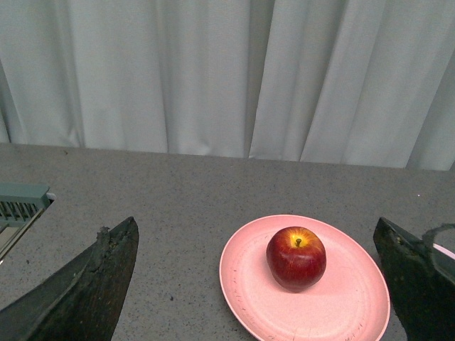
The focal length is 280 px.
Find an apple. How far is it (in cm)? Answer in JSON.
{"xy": [296, 251], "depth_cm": 35.8}
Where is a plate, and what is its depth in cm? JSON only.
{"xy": [345, 307], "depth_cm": 37.3}
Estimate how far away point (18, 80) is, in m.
0.610
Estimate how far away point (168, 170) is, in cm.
63.4
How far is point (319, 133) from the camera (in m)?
0.652
